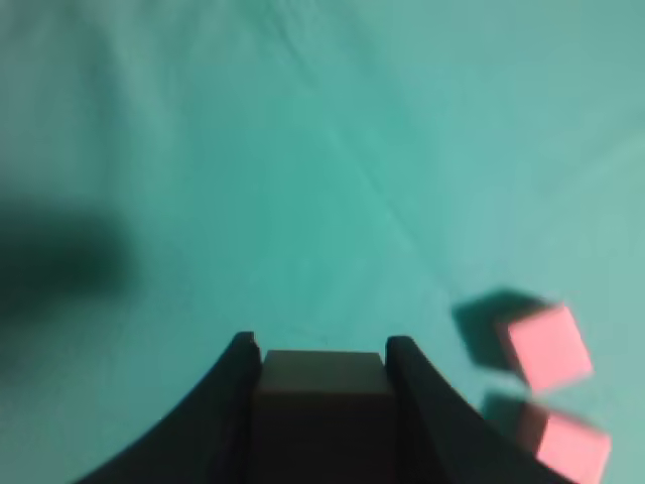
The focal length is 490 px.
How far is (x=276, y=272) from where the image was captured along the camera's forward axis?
0.895 feet

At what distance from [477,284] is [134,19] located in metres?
0.25

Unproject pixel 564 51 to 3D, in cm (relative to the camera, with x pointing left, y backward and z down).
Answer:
(-12.9, -26.9, -9.3)

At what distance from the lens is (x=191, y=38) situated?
0.29 m

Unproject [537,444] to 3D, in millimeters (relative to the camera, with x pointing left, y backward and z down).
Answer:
(-101, -238, 105)

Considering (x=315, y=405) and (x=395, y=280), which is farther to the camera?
(x=395, y=280)

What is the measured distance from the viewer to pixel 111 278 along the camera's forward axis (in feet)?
0.92

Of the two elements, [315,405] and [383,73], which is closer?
[315,405]

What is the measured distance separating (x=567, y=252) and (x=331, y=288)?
12.6 centimetres

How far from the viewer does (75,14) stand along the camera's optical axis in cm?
29.3

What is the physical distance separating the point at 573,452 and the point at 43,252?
0.29m

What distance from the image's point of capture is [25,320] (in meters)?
0.28

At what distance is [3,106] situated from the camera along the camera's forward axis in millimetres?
293

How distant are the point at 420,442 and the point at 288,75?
0.23m

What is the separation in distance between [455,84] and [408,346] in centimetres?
19.9

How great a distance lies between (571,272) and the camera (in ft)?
0.86

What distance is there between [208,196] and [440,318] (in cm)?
14.4

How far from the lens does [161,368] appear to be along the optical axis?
10.76 inches

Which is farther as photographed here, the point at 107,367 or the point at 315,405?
the point at 107,367

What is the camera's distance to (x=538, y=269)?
26.2cm

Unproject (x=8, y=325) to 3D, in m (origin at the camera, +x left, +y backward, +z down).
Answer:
(0.179, -0.282, 0.057)
